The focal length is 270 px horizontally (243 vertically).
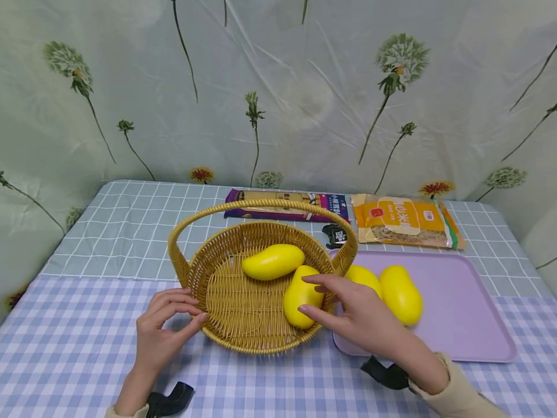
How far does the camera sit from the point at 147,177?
0.744 metres

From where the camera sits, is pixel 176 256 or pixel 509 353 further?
pixel 509 353

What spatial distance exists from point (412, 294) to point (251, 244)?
0.314 m

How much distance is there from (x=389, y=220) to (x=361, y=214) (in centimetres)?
6.3

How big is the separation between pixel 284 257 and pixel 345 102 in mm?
362

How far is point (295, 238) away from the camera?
1.784 ft

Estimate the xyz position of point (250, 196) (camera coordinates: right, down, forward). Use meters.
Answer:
(-0.067, -0.032, 0.649)

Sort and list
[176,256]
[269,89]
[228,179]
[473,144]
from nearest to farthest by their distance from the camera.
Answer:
1. [176,256]
2. [269,89]
3. [473,144]
4. [228,179]

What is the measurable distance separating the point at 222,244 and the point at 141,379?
0.259 metres

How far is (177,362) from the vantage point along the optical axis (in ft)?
1.414

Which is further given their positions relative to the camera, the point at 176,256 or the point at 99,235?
the point at 99,235

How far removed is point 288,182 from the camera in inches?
28.74

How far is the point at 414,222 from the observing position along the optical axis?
0.606 metres

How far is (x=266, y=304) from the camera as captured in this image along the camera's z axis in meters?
0.496

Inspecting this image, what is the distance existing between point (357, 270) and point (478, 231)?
34.2 cm

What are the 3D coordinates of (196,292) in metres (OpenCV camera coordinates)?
(-0.145, 0.163, 0.476)

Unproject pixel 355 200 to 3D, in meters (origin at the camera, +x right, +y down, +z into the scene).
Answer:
(0.192, -0.023, 0.679)

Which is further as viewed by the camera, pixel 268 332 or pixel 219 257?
pixel 219 257

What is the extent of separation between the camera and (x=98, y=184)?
2.326 feet

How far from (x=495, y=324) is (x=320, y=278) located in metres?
0.366

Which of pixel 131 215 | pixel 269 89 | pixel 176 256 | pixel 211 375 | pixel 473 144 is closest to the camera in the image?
pixel 176 256

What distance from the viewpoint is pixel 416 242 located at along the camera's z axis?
0.608 m

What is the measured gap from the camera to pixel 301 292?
456 mm
